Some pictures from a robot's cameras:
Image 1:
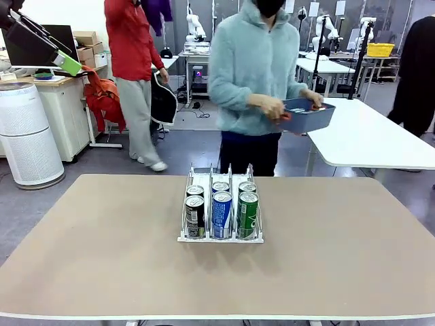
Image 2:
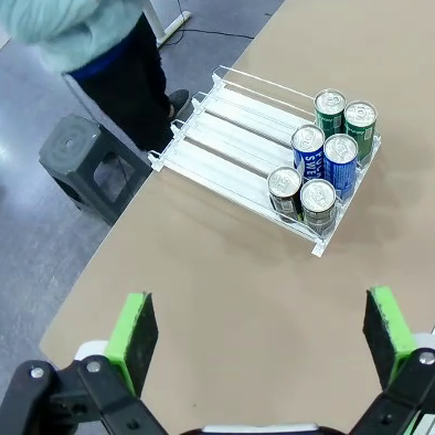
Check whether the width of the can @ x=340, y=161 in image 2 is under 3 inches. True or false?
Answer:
True.
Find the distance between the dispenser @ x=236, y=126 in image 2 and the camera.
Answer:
Approximately 31.3 inches.
